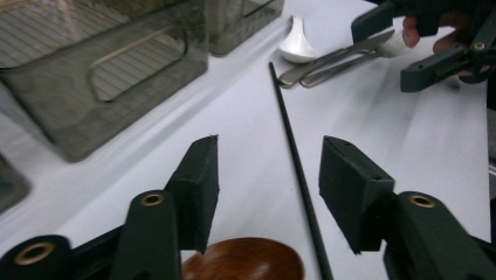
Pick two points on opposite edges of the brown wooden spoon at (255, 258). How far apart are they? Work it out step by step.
Actual size ≈ 5.9 cm
Edges: (188, 258), (300, 258)
Size in the image = 300 − 188 = 112 px
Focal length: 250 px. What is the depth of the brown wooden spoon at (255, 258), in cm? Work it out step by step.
Distance from the camera = focal length × actual size / size in the image = 250 × 5.9 / 112 = 13.2 cm
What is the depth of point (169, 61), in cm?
25.8
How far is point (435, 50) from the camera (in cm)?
23.7
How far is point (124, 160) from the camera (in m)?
0.181
